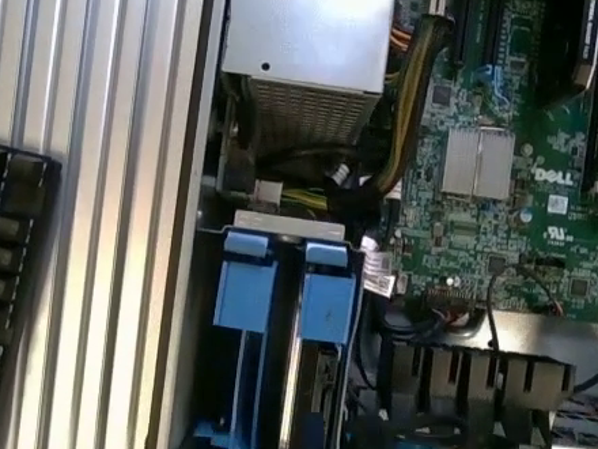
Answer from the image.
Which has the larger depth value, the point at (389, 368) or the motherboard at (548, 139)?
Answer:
the motherboard at (548, 139)
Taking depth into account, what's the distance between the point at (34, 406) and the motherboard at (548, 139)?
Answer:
roughly 15.7 inches
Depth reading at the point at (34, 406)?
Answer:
roughly 14.4 inches
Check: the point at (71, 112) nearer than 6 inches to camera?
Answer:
nope
